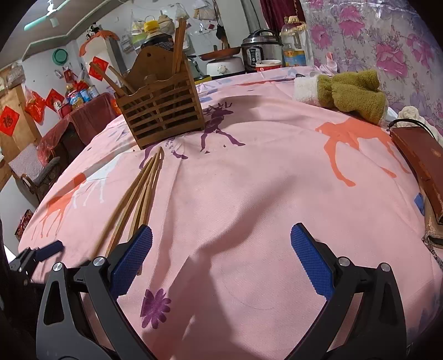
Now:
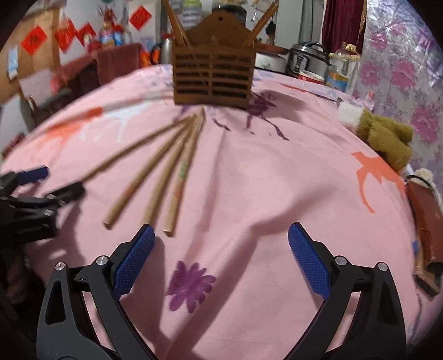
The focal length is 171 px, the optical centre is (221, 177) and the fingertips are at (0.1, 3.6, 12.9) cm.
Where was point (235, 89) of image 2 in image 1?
[186, 114]
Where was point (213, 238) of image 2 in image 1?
[173, 266]
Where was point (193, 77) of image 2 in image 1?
[145, 119]
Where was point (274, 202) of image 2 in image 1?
[225, 218]
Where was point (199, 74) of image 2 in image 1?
[150, 114]
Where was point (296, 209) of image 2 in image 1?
[249, 217]
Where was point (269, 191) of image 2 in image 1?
[221, 208]
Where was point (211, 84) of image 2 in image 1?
[162, 119]
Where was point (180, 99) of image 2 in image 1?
[142, 142]
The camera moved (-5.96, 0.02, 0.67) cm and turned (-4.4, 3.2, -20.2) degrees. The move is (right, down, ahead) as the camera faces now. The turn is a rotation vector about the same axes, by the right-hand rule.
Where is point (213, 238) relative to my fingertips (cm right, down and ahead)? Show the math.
In image 1: (173, 266)
Lens distortion: too large to triangulate
Depth ~ 11.4 cm
Right of the camera ~ -0.6 cm
Down from the camera ~ 4.3 cm
Offset = (right, down, depth) - fingertips = (-0.6, 4.3, 11.4) - (0.1, 3.6, 12.9) = (-0.7, 0.7, -1.5) cm
Between the fingers? yes
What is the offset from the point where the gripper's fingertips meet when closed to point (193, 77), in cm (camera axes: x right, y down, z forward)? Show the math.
In image 1: (145, 119)
Lens distortion: too large to triangulate
Depth ~ 26.0 cm
Right of the camera ~ -5.0 cm
Down from the camera ~ -17.5 cm
Offset = (right, down, depth) - fingertips = (-5.0, -17.5, 26.0) - (0.1, 3.6, 12.9) = (-5.1, -21.1, 13.1) cm
Between the fingers? no
